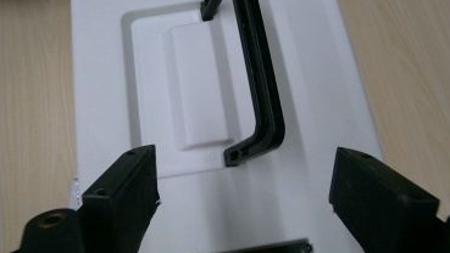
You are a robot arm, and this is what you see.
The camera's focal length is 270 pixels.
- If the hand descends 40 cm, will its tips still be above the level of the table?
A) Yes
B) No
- B) No
